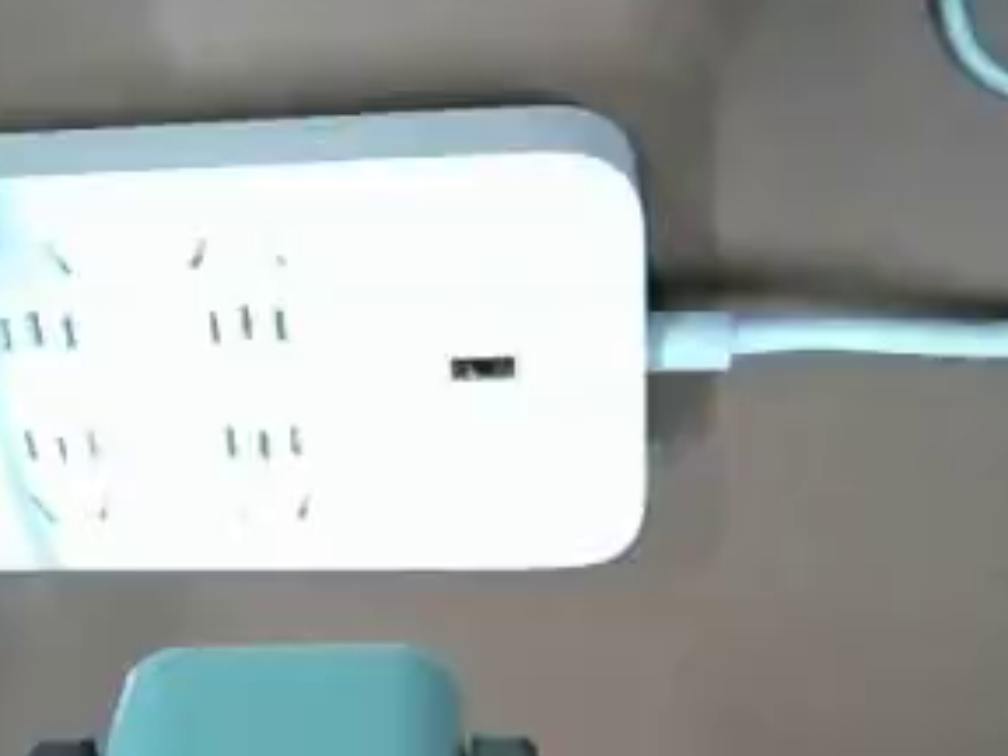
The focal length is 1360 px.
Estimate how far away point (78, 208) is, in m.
0.244
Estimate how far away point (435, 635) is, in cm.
31.6
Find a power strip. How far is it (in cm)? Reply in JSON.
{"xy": [278, 344], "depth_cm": 25.2}
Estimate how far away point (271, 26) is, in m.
0.255
